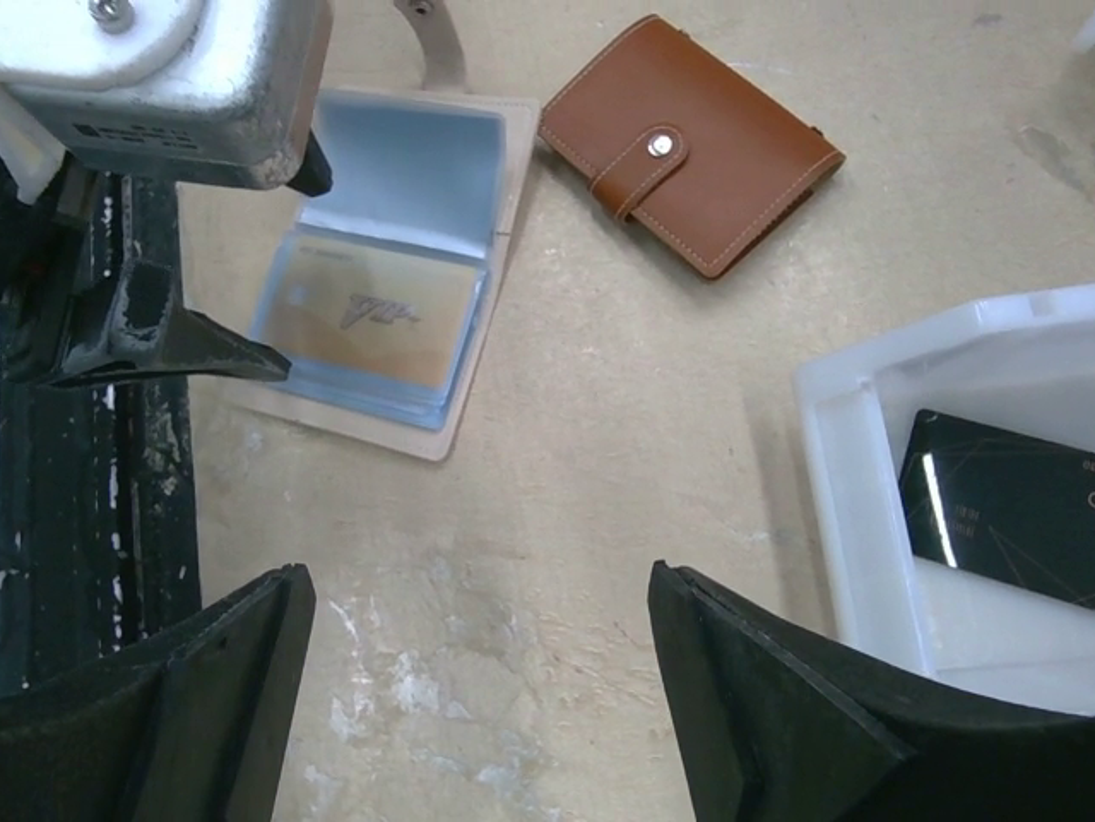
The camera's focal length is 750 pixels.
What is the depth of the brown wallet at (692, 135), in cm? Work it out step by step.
Actual size ≈ 7.6 cm
Edge pixels: (632, 218), (738, 74)
Size in the image = √((738 − 632)² + (218 − 74)²) = 179 px
Distance = focal length × actual size ÷ size in the image = 750 × 7.6 ÷ 179 = 31.8 cm
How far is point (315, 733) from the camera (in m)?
0.292
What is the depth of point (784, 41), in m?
0.322
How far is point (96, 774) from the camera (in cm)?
6.7
